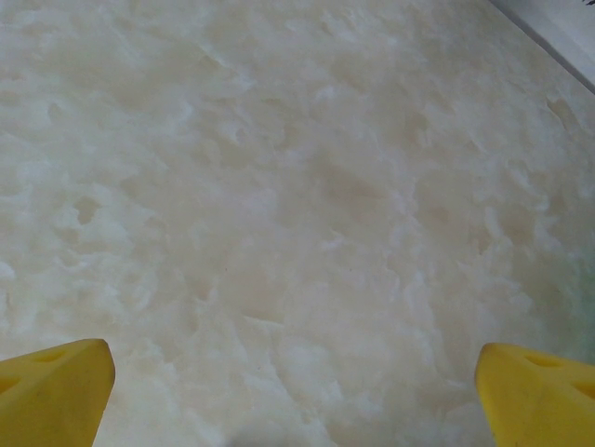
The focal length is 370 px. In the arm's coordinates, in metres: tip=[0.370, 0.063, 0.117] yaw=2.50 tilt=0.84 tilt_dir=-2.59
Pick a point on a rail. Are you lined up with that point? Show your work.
Rail: at (558, 37)
Spot straight below the gripper: (216, 351)
Gap right in the image ≈ 0.321 m
Gap up in the image ≈ 0.299 m
Image right, in the arm's axes = (cos(yaw), sin(yaw)) = (cos(2.50), sin(2.50)) = (-0.801, 0.598)
Image up, in the arm's axes = (-sin(yaw), cos(yaw)) = (-0.598, -0.801)
Move = gap right × image right + gap up × image up = 0.321 × (-0.801, 0.598) + 0.299 × (-0.598, -0.801) = (-0.436, -0.048) m
Goal = tip + move = (0.370, 0.063) + (-0.436, -0.048) = (-0.066, 0.015) m
Length of the move = √((-0.436)² + (-0.048)²) = 0.439 m
Lined up (within 0.02 m)? 0.439 ≥ 0.02, so no
